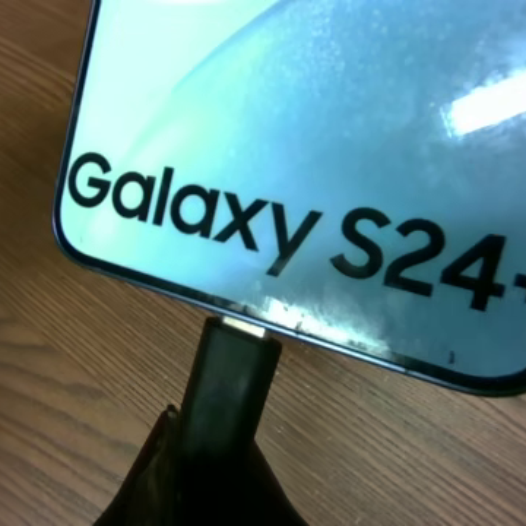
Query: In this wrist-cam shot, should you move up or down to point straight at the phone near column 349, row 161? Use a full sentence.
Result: To line up on the phone, the camera view shows the gripper should go up.
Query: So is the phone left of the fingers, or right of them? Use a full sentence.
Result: To grasp the phone, the jaws have to slide right.
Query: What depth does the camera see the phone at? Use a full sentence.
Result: The estimated depth of the phone from the camera is 6.1 cm.
